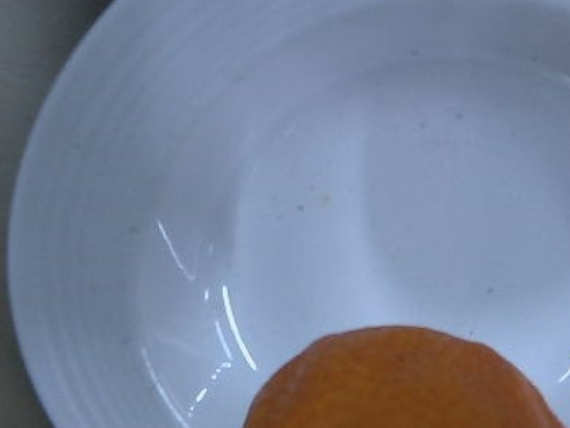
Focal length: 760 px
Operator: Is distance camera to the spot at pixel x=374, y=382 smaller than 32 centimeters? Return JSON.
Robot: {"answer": true}
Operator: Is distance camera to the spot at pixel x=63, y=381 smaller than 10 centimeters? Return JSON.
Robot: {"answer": false}
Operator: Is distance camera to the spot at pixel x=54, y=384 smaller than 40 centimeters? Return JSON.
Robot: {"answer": true}
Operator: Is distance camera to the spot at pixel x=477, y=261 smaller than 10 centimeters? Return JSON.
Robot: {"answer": false}
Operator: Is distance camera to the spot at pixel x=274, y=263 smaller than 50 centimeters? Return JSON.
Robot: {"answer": true}
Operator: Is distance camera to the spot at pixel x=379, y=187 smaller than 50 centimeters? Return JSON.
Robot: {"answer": true}
